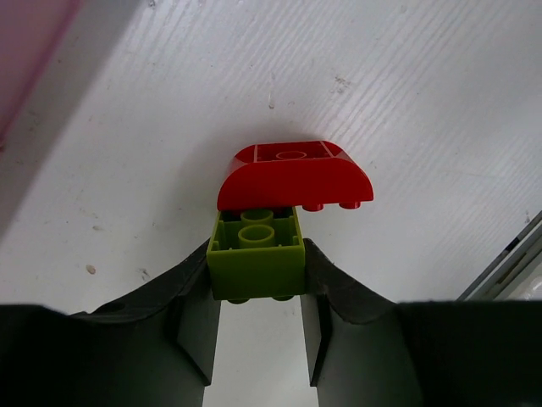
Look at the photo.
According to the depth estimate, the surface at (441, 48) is 15.5 cm from the camera.
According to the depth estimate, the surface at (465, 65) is 16.0 cm from the camera.
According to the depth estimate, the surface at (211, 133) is 15.3 cm from the camera.
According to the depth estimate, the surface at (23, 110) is 13.7 cm from the camera.
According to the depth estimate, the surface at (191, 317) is 9.1 cm from the camera.
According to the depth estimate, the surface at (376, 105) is 16.1 cm from the camera.
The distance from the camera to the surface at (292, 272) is 11.2 cm.
